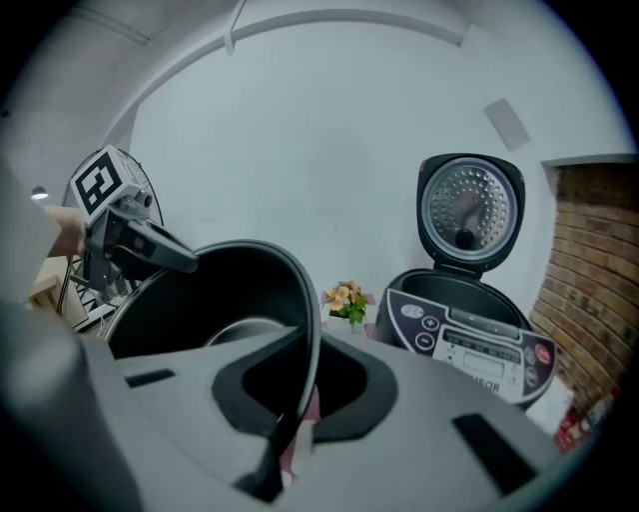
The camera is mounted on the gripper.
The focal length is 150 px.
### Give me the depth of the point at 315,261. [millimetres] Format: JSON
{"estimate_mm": 574}

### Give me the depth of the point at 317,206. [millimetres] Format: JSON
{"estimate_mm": 520}

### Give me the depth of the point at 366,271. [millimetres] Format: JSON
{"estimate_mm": 554}

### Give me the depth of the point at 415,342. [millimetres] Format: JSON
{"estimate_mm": 102}

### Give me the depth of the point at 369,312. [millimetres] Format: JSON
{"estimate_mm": 462}

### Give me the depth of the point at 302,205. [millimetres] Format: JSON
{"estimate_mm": 527}

